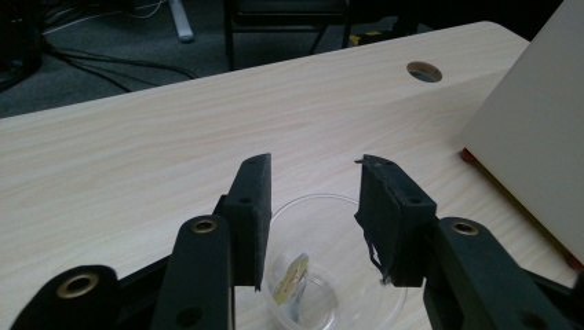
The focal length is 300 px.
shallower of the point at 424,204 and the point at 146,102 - the point at 424,204
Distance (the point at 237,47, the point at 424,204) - 61 inches
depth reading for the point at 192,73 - 54 inches
